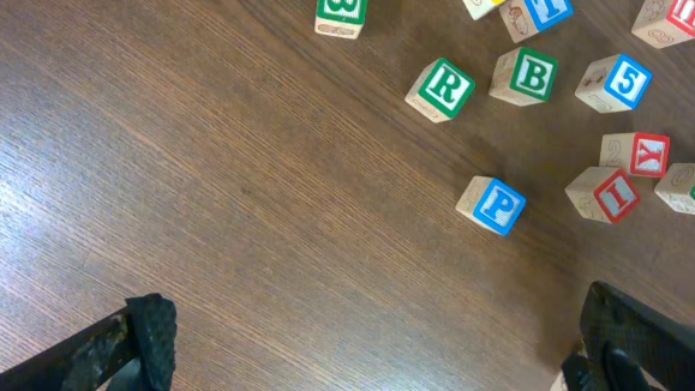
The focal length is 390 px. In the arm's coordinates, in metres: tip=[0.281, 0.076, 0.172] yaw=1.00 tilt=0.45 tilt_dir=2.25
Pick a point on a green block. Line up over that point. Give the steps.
Green block: at (447, 86)
Where the gripper would land: (325, 215)
Error right in the picture ≈ 0.076 m
Error up in the picture ≈ 0.088 m
Picture right, in the arm's axes = (cos(yaw), sin(yaw)) = (cos(1.00), sin(1.00)) = (0.540, 0.841)
Picture up, in the arm's axes = (-sin(yaw), cos(yaw)) = (-0.841, 0.540)
Move = error right × picture right + error up × picture up = 0.076 × (0.540, 0.841) + 0.088 × (-0.841, 0.540) = (-0.033, 0.111) m
New position = tip + move = (0.281, 0.076) + (-0.033, 0.111) = (0.248, 0.187) m
Distance to move = √((-0.033)² + 0.111²) = 0.116 m
Lined up before the move (within 0.02 m)? 0.116 ≥ 0.02, so no
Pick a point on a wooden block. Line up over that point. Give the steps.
Wooden block: at (612, 86)
Where the gripper would land: (325, 215)
Error right in the picture ≈ 0.200 m
Error up in the picture ≈ 0.094 m
Picture right, in the arm's axes = (cos(yaw), sin(yaw)) = (cos(1.00), sin(1.00)) = (0.540, 0.841)
Picture up, in the arm's axes = (-sin(yaw), cos(yaw)) = (-0.841, 0.540)
Move = error right × picture right + error up × picture up = 0.200 × (0.540, 0.841) + 0.094 × (-0.841, 0.540) = (0.029, 0.219) m
New position = tip + move = (0.281, 0.076) + (0.029, 0.219) = (0.310, 0.295) m
Distance to move = √(0.029² + 0.219²) = 0.221 m
Lined up before the move (within 0.02 m)? 0.221 ≥ 0.02, so no
